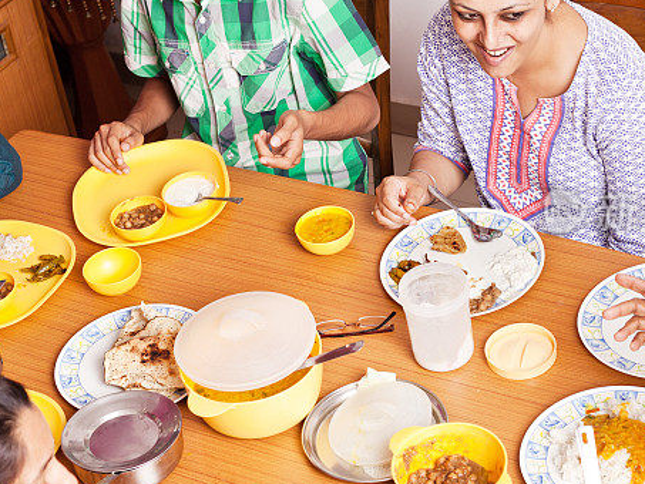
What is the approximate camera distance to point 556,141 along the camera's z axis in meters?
2.16

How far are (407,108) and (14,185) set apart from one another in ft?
6.31

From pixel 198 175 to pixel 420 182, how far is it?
0.48 meters

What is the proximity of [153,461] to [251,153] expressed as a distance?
1178 mm

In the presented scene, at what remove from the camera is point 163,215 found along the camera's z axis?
211 cm

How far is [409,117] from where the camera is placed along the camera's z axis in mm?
3898

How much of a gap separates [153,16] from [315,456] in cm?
132

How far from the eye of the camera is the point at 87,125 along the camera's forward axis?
155 inches

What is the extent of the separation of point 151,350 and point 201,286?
0.22 m

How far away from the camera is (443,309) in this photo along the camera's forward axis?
161 centimetres

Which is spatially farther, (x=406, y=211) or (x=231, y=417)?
(x=406, y=211)

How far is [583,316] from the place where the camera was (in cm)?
172

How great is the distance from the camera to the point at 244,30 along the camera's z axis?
7.84 ft

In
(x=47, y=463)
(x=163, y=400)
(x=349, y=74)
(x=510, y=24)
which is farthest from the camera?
(x=349, y=74)

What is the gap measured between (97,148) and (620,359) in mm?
1237

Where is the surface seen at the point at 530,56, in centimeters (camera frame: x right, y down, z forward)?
(42, -38, 208)

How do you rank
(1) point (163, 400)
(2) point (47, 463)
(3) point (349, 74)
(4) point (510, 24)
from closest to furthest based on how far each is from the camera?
(2) point (47, 463)
(1) point (163, 400)
(4) point (510, 24)
(3) point (349, 74)

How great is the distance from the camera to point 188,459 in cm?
163

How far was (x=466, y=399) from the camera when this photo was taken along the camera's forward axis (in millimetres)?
1633

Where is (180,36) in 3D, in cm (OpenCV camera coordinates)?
(-35, -50, 247)

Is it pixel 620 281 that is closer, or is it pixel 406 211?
pixel 620 281

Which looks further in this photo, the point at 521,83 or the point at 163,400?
the point at 521,83

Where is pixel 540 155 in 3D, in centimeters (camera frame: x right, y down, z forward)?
(47, -18, 221)
